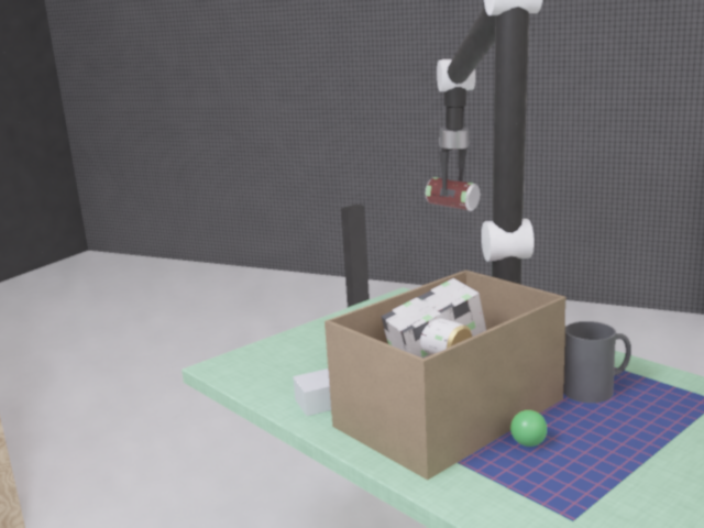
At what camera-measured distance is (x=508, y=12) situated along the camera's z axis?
3.778 feet

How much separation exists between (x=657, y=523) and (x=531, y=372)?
281 millimetres

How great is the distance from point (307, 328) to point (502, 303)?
0.46 meters

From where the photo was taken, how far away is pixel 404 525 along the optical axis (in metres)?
2.00

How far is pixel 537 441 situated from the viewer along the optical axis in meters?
1.00

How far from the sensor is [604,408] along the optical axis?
3.611 ft

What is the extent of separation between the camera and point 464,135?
1740 millimetres

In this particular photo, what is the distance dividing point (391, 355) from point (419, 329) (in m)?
0.10

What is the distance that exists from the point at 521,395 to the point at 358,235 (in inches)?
66.51

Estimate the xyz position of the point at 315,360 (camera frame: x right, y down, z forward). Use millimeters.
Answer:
(-66, 174, 1340)

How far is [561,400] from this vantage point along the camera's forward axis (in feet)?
3.71

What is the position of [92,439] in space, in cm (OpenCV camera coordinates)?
(-87.4, 59.4, 256.2)

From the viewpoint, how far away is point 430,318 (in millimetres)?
1038

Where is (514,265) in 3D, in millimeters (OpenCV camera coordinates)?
(289, 3, 1306)

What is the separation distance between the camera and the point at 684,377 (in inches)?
46.38

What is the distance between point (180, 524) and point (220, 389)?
1.00 metres

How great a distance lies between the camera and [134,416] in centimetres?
269.8

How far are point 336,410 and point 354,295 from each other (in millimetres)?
1670
